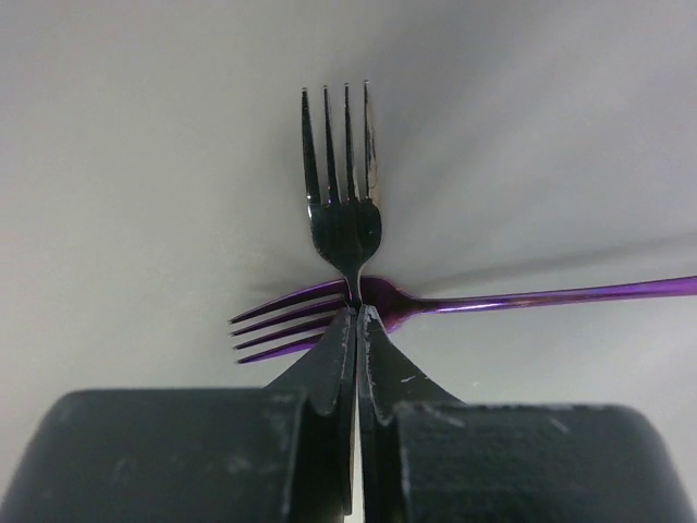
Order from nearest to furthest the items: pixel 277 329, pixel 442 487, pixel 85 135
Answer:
pixel 442 487 → pixel 85 135 → pixel 277 329

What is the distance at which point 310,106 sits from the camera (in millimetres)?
128

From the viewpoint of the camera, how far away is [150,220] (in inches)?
5.33

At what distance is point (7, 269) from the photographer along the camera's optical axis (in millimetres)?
137

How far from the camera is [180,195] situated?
133mm

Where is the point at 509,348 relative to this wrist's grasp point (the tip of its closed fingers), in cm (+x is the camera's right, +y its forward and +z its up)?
(5.7, 1.0, -1.3)

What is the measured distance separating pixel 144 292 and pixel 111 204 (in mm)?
31

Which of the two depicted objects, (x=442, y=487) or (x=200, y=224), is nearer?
(x=442, y=487)

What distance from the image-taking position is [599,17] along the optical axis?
0.410 feet

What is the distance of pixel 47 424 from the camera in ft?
0.11

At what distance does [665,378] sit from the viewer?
0.17 metres

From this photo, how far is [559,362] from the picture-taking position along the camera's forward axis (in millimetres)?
163

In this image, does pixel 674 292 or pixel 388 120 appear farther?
pixel 674 292

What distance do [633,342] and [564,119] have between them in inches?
3.58

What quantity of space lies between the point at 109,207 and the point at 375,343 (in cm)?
9.5

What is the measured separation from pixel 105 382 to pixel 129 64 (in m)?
0.11

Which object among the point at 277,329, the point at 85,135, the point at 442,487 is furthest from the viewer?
the point at 277,329

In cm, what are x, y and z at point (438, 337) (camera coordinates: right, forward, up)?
(3.1, 15.6, -2.7)

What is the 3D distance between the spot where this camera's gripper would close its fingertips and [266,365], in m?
0.04

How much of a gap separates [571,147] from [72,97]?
0.15 meters

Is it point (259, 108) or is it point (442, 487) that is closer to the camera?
point (442, 487)

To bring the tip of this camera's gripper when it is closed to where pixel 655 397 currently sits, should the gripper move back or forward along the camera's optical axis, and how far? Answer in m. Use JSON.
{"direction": "forward", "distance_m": 0.022}

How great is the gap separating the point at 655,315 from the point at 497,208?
0.08 m

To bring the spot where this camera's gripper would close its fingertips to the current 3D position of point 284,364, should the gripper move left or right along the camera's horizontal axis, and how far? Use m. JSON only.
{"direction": "left", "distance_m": 0.026}

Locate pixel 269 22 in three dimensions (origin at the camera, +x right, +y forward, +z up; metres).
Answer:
(-0.024, 0.120, 0.068)

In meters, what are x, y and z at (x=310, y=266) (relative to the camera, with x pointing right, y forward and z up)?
(-0.015, 0.144, -0.001)

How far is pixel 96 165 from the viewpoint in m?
0.13
